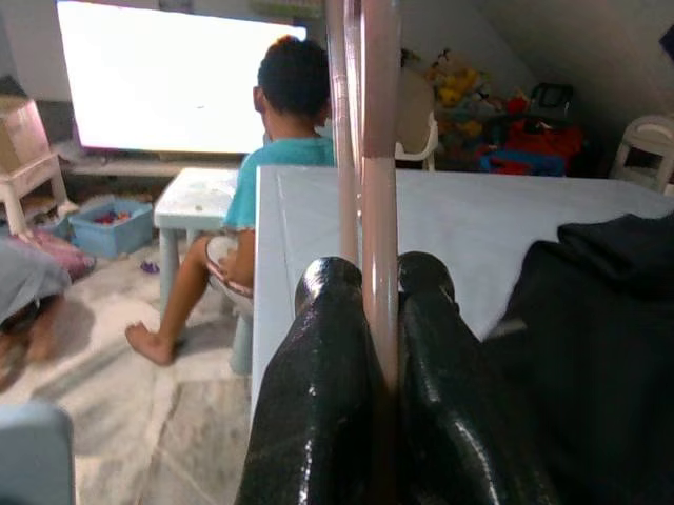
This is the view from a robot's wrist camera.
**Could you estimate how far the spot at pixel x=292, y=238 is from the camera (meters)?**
That's 0.461 m.

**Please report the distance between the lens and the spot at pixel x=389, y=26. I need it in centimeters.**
Its depth is about 7.6 cm.

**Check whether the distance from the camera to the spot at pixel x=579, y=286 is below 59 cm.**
Yes

